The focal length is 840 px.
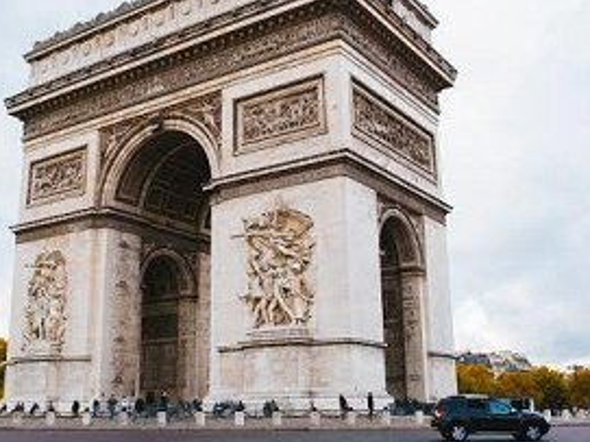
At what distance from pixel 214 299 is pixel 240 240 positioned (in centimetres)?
195

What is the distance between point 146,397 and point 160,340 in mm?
2165

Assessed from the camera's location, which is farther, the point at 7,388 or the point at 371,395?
the point at 7,388

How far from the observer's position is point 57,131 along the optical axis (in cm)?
3054

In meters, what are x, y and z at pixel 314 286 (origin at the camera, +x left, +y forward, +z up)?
(-0.46, 22.76, -1.66)

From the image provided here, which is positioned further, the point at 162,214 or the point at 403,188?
the point at 162,214

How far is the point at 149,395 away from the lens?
30.7m

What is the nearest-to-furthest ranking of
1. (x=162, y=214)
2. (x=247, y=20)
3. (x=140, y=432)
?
(x=140, y=432), (x=247, y=20), (x=162, y=214)

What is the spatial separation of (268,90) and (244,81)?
1.06m

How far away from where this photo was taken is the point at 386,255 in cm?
2688

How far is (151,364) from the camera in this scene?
3174 cm

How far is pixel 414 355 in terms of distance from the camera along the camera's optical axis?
85.2 ft

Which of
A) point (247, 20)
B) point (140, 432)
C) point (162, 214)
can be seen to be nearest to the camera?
point (140, 432)

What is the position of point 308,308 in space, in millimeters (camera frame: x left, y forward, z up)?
(-284, 22707, -2230)

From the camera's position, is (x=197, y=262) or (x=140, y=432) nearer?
(x=140, y=432)

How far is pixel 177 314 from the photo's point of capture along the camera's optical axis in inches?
1226

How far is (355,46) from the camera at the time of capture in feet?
80.1

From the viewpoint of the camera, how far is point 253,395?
22849 mm

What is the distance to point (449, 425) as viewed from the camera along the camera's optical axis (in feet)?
56.8

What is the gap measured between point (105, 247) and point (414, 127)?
10967mm

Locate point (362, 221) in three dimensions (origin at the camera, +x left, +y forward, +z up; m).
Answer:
(-1.79, 23.30, 0.07)

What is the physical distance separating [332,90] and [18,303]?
1414 centimetres

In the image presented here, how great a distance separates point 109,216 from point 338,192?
30.2 ft
